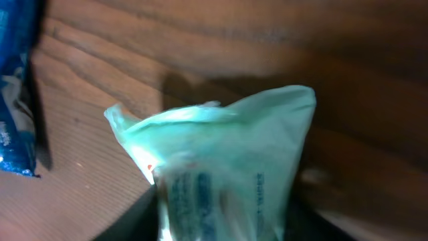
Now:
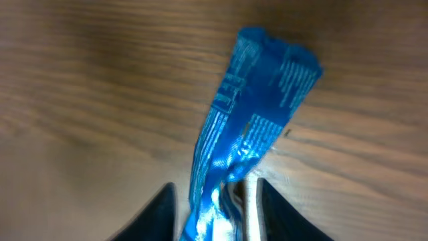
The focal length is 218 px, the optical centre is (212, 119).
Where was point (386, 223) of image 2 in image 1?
hidden
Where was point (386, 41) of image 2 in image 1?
out of view
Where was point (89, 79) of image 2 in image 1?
out of view
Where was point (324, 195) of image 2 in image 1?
[93, 112]
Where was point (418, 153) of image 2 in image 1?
[166, 62]
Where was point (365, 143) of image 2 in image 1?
[118, 46]
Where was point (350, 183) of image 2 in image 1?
[111, 99]
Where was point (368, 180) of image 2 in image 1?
[125, 96]
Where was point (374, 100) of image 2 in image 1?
out of view
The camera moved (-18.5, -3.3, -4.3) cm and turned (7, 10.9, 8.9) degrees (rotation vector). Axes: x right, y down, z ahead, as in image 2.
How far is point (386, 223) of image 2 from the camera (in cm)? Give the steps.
Match in image 1: hidden, so can't triangulate
Estimated depth ≈ 15.7 cm
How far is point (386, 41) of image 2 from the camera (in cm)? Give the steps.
Match in image 1: out of view, so can't triangulate
Estimated depth ≈ 13.9 cm
